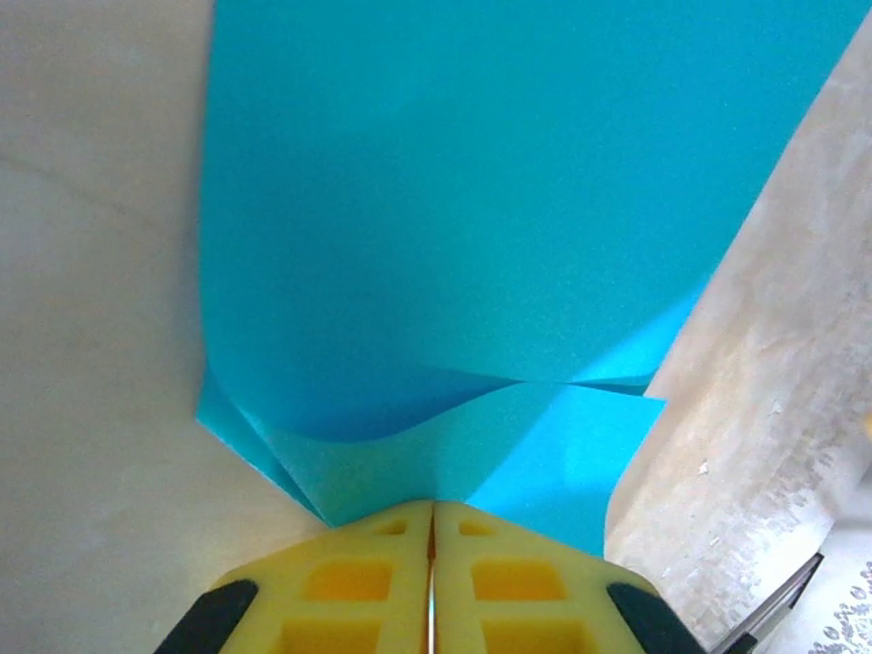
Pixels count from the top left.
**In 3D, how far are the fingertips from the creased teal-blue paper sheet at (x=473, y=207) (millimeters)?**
The creased teal-blue paper sheet at (x=473, y=207) is 56 mm away.

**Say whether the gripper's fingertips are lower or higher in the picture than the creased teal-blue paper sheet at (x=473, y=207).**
The gripper's fingertips are lower in the picture.

